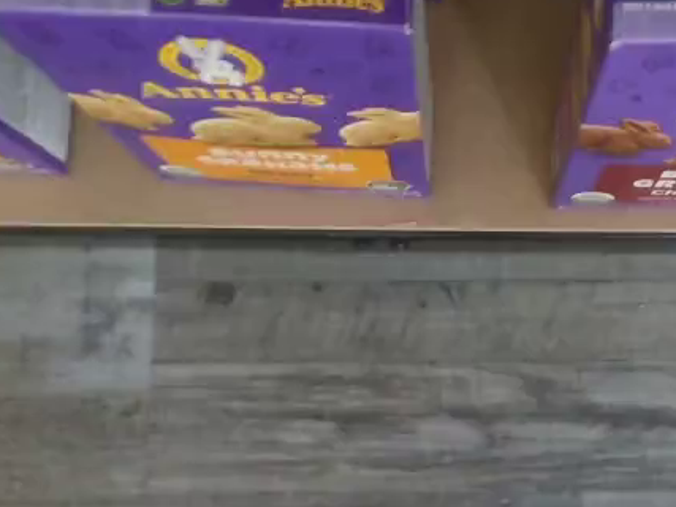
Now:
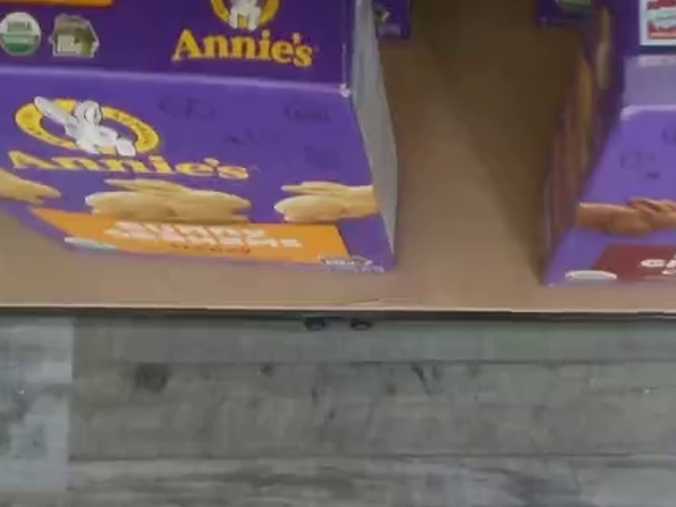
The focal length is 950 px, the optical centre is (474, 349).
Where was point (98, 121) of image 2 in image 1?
[221, 56]
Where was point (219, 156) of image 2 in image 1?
[305, 85]
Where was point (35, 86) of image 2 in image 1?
[181, 27]
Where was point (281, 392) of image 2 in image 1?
[329, 306]
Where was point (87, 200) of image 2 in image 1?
[192, 126]
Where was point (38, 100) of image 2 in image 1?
[180, 38]
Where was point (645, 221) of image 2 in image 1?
[633, 140]
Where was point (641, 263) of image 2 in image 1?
[634, 184]
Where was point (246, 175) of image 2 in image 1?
[323, 102]
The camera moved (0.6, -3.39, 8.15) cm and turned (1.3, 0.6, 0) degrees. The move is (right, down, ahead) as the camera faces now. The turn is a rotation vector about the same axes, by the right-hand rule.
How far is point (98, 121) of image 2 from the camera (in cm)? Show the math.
Same point in image 1: (221, 56)
Lens distortion: small
Without the rotation = (221, 56) rotated by (-1.3, -0.6, 0) degrees = (212, 79)
Shift in x = 212 - 98 = 114 px
Pixels from centre = 212 - 474 = -262 px
Depth = (focal length * move right - pixels from centre * move ahead) / shift = (950 * 0.6 - (-262) * 8.15) / 114 = (570 - (-2135.3)) / 114 = 2705.3 / 114 = 23.7 cm
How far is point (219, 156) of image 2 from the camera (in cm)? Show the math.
Same point in image 1: (305, 85)
Lens distortion: small
Without the rotation = (305, 85) rotated by (-1.3, -0.6, 0) degrees = (296, 108)
Shift in x = 296 - 219 = 77 px
Pixels from centre = 296 - 474 = -178 px
Depth = (focal length * move right - pixels from centre * move ahead) / shift = (950 * 0.6 - (-178) * 8.15) / 77 = (570 - (-1450.7)) / 77 = 2020.7 / 77 = 26.2 cm
